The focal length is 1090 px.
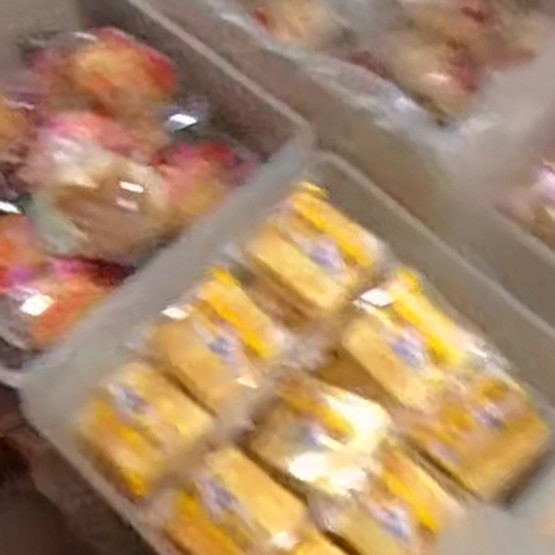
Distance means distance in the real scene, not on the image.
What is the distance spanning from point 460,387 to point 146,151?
323 millimetres

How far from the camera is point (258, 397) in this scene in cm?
77.2

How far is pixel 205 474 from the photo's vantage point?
0.75m

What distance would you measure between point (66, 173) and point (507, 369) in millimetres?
360

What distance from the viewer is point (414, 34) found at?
1.01m

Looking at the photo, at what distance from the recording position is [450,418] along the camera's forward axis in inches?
30.39

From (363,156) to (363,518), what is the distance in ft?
0.89

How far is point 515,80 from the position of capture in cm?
81.7

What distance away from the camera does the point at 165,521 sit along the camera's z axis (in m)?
0.74

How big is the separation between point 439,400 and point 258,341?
0.438 ft

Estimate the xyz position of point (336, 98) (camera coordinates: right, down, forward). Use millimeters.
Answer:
(45, -135, 821)

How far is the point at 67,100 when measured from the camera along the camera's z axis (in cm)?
88.1

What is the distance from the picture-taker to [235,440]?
2.557 ft

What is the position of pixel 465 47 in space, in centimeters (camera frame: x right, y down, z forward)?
(17.0, -20.8, 97.0)

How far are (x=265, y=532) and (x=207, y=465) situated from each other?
60 mm

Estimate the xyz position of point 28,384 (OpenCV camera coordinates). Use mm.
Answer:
(-167, 72, 750)

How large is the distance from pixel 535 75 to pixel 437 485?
32.2 centimetres

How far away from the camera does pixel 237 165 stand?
881 mm
